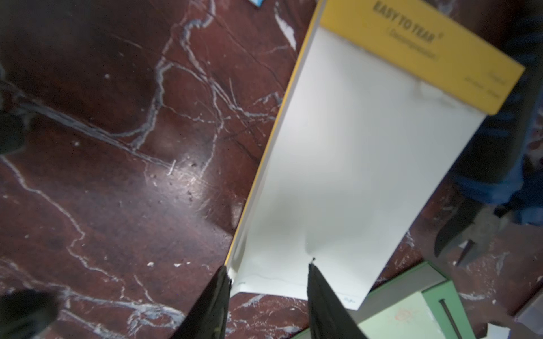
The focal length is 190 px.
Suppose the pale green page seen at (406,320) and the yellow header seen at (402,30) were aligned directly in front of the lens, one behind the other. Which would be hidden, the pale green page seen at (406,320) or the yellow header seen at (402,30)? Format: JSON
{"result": "the pale green page"}
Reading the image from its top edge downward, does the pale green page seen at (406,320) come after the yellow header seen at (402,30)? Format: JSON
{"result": "yes"}
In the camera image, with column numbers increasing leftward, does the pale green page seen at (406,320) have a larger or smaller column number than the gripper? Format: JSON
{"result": "smaller"}
